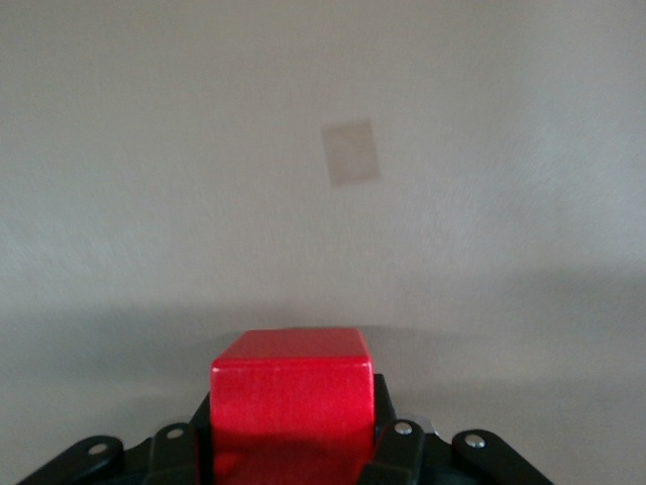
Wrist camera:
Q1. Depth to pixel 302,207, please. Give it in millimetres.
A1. around 184 millimetres

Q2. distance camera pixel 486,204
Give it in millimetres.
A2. around 183 millimetres

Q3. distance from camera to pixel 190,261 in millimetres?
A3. around 183 millimetres

